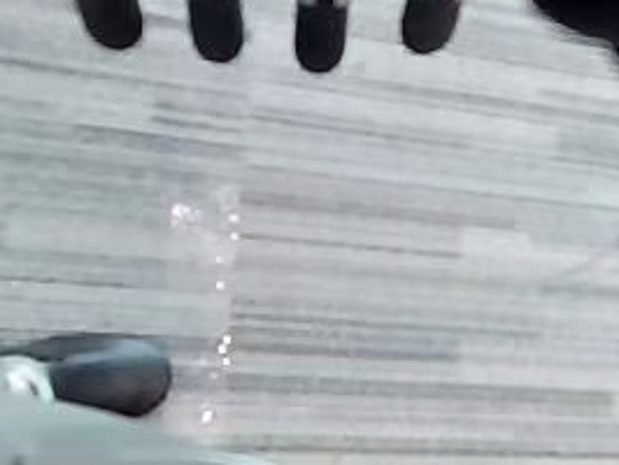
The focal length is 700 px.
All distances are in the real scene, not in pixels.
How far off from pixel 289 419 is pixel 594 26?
1.694ft

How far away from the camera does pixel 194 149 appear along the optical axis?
0.58 metres

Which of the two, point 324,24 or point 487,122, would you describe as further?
point 487,122

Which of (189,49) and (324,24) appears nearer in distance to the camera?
(324,24)

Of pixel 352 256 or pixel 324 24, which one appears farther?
pixel 352 256

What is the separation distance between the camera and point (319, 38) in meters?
0.23

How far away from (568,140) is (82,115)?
0.45 meters

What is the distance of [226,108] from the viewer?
0.59 metres

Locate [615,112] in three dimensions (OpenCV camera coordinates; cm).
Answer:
(30.7, -12.1, 69.4)

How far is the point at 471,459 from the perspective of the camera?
2.082ft

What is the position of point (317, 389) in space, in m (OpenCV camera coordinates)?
(0.007, 0.130, 0.598)

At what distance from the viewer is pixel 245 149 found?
591 millimetres

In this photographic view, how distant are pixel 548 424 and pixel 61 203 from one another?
47.1 centimetres

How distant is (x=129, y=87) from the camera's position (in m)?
0.57

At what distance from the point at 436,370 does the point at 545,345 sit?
4.47 inches

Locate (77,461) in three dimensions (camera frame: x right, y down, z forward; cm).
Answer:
(-6.1, 6.0, 19.0)

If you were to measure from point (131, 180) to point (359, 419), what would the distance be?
0.28m

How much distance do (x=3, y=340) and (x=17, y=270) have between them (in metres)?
0.05

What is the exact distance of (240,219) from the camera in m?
0.59

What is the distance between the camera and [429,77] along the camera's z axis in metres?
0.64

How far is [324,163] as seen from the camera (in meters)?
0.61
